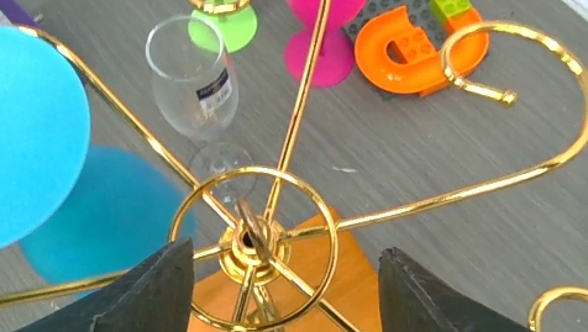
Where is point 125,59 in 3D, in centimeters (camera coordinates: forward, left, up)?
(57.6, 18.1, 11.3)

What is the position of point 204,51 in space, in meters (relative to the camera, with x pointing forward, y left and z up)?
(0.347, 0.058, 0.073)

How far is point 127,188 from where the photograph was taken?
24.9 centimetres

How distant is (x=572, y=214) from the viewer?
518mm

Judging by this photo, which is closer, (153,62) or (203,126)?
(153,62)

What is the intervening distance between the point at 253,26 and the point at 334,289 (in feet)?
0.983

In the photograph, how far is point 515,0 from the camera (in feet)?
2.008

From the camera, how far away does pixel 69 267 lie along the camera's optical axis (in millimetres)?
242

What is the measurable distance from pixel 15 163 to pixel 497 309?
44.1 centimetres

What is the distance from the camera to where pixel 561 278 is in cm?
49.3

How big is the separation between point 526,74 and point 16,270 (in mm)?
551

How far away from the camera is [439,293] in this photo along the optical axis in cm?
10.2

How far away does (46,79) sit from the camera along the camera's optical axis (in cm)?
16.8

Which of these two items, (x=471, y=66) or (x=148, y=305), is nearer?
(x=148, y=305)

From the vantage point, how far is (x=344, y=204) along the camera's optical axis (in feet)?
1.700

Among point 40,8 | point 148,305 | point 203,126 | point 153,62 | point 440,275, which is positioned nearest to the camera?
point 148,305

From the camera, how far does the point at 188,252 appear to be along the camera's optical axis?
13.9 cm

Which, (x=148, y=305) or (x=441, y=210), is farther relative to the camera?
(x=441, y=210)

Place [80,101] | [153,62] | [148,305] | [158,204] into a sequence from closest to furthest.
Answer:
[148,305]
[80,101]
[158,204]
[153,62]

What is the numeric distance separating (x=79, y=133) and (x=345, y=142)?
39.9 centimetres

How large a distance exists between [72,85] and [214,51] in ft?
0.609

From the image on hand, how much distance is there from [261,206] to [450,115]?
8.56 inches

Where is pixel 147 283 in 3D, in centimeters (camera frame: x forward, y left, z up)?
(10.6, 3.0, -2.4)
